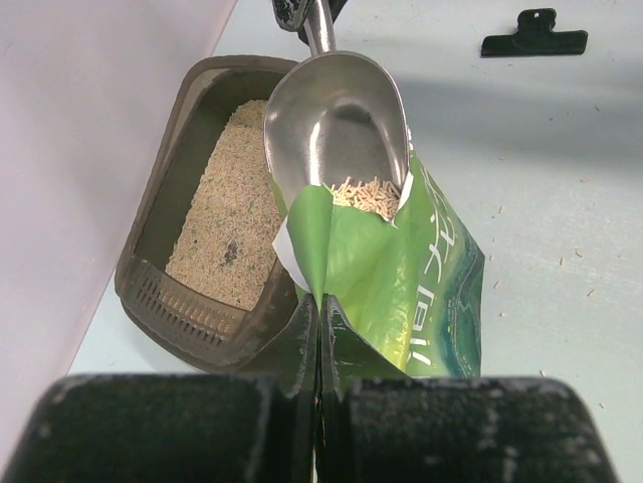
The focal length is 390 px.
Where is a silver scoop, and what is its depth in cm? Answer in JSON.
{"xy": [337, 121], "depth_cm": 20.9}
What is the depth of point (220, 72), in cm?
47.9
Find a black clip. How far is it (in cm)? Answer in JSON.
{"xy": [532, 34], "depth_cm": 41.6}
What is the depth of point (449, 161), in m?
0.432
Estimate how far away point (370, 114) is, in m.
0.207
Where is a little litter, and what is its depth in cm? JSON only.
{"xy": [367, 193], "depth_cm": 19.8}
